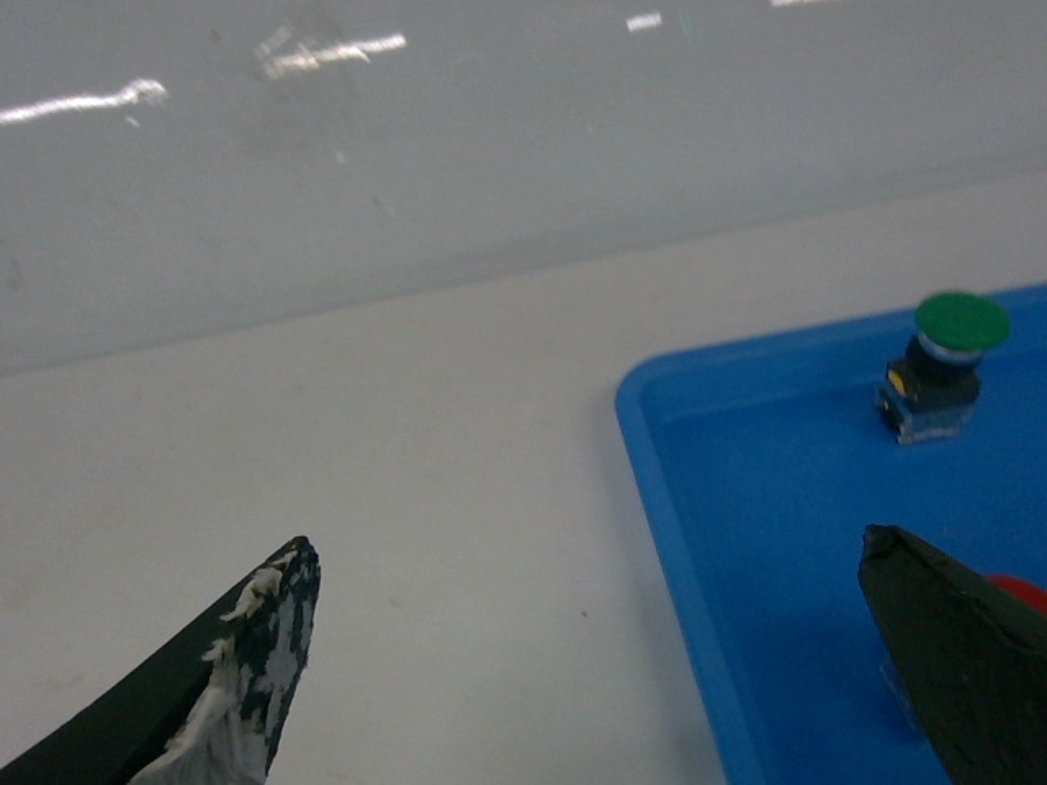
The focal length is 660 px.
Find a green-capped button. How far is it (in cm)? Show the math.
Location: (957, 319)
Edge pixels: (916, 321), (1008, 321)
Size in the image = 1008 − 916 = 92 px
Real size ≈ 3.9 cm
Distance = focal length × real size / size in the image = 660 × 3.9 / 92 = 28.0 cm
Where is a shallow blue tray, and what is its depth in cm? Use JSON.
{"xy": [764, 457], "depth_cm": 34.8}
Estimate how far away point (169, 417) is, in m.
0.433
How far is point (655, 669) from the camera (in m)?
0.287
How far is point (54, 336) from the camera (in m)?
0.495
